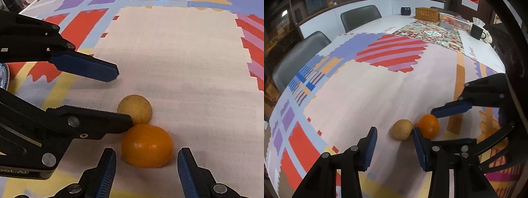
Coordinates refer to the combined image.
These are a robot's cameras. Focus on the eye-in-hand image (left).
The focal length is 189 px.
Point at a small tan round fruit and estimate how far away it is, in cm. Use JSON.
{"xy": [135, 108], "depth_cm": 13.9}
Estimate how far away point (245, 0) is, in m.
0.288
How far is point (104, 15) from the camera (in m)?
0.288
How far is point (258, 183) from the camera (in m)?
0.113
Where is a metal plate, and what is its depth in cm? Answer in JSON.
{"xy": [0, 74], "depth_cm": 21.9}
